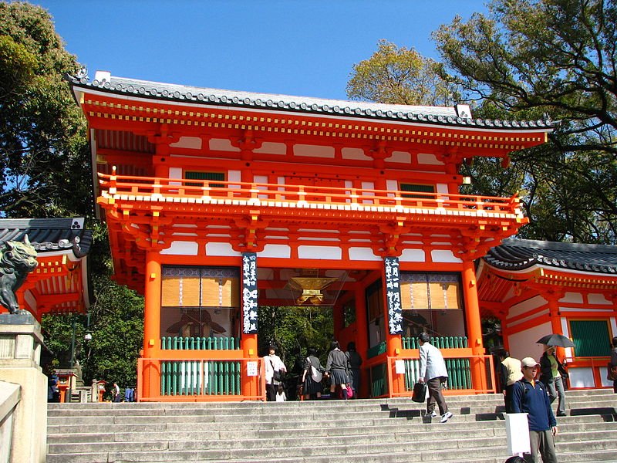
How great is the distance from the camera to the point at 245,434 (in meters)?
9.48

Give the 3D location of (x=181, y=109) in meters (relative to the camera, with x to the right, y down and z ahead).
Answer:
(-2.96, -2.85, 13.90)

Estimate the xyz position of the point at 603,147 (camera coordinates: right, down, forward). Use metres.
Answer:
(13.31, -3.81, 26.89)

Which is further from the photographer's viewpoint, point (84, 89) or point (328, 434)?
point (84, 89)

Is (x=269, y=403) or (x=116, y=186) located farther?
(x=116, y=186)

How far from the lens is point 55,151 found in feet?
82.2

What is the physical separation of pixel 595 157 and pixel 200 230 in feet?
69.3

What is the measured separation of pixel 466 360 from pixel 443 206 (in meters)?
4.08

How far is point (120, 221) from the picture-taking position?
44.1 ft

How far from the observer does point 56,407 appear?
32.8 feet

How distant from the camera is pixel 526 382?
23.5ft

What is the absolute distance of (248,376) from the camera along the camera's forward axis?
13.2 metres

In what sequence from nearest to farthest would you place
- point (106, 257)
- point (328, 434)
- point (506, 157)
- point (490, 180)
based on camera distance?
point (328, 434) → point (506, 157) → point (106, 257) → point (490, 180)

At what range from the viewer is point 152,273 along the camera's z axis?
1370 cm

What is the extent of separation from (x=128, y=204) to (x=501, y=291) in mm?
11633

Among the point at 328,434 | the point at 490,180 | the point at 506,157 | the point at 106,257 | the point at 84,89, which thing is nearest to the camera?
the point at 328,434

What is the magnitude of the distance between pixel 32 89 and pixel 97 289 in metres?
11.9

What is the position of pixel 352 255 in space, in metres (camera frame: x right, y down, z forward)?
(1.11, 0.62, 15.22)

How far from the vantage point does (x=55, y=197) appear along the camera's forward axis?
24078 mm

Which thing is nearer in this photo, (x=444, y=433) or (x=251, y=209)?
(x=444, y=433)

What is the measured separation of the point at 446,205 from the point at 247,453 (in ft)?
32.0

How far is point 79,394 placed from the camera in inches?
929

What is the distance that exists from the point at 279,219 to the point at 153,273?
3186mm
